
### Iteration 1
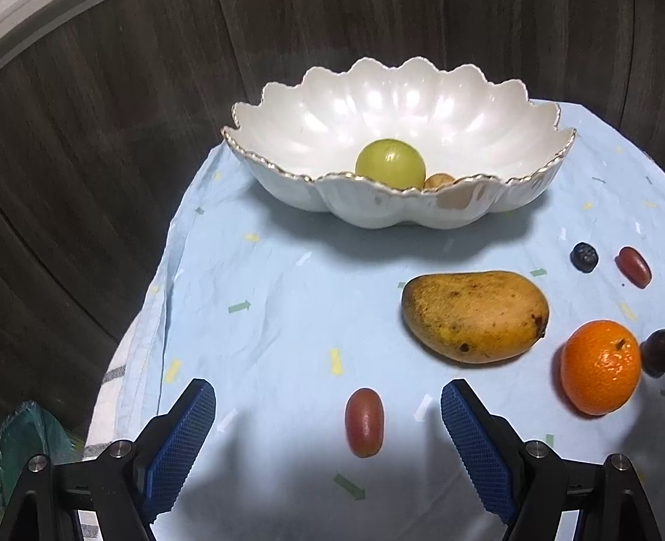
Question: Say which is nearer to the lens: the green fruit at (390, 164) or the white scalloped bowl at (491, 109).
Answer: green fruit

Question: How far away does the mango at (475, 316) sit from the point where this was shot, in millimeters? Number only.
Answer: 134

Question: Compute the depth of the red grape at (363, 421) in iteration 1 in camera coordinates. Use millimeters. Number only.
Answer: 127

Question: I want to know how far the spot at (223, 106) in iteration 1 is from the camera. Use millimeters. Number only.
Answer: 409


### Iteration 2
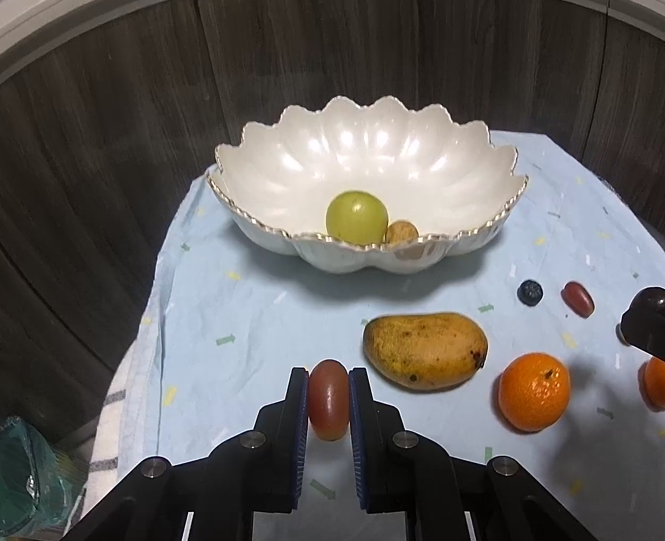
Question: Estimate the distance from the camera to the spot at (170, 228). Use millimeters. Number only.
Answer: 320

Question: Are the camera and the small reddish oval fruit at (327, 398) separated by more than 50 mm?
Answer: yes

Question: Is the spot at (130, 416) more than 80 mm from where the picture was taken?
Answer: yes


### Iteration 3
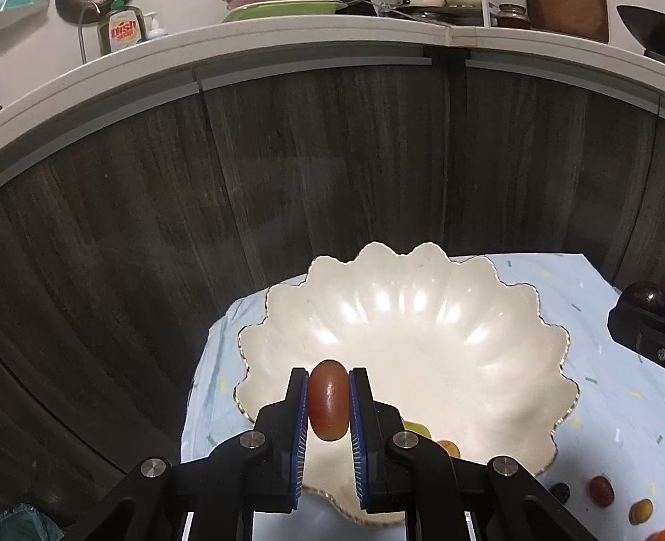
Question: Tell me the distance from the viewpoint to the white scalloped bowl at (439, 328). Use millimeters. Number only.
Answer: 332


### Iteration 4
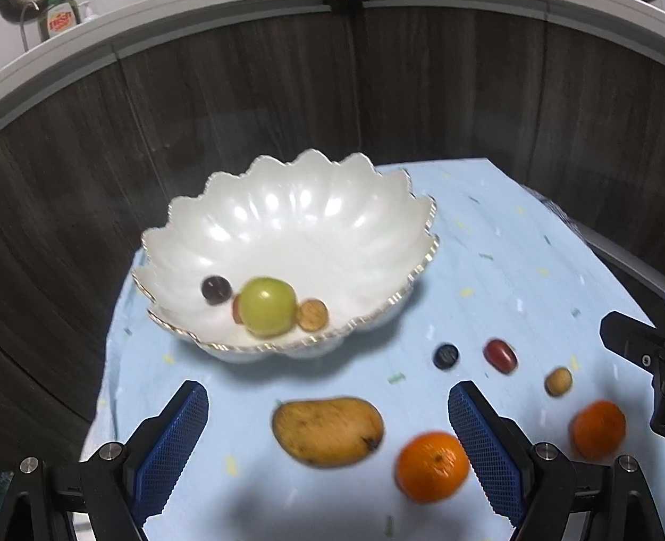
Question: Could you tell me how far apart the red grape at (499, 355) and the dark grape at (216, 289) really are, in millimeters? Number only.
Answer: 252

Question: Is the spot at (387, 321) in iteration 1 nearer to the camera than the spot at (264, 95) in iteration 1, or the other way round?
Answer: spot at (387, 321) in iteration 1

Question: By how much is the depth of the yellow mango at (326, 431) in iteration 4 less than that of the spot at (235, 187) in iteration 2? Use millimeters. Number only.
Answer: 94

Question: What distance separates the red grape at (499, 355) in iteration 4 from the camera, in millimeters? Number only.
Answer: 227

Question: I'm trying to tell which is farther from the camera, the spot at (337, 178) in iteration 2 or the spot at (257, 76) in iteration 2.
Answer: spot at (257, 76) in iteration 2

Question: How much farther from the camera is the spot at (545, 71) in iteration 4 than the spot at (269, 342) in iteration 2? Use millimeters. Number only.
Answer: 117

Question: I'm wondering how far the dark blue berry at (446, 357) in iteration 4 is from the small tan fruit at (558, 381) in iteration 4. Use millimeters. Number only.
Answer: 96

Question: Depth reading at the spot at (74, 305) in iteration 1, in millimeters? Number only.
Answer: 417

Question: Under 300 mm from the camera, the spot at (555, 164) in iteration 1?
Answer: yes

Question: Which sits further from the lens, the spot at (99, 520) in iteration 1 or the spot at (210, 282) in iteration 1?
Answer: spot at (210, 282) in iteration 1

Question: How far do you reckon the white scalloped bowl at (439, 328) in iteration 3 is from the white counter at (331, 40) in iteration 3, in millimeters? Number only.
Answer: 376

